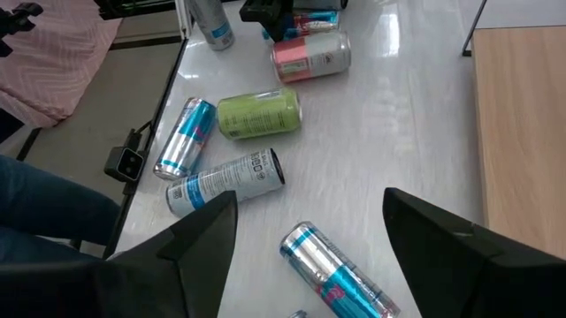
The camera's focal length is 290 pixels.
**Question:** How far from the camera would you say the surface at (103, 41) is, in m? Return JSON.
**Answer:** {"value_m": 2.30}

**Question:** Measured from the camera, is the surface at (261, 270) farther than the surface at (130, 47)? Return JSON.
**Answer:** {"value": false}

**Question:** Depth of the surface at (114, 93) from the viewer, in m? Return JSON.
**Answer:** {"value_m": 2.00}

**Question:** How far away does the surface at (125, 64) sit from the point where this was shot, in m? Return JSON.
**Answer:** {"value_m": 2.12}

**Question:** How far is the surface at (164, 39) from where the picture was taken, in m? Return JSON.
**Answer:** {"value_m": 2.14}

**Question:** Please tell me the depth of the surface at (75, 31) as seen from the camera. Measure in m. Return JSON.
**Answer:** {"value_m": 2.14}

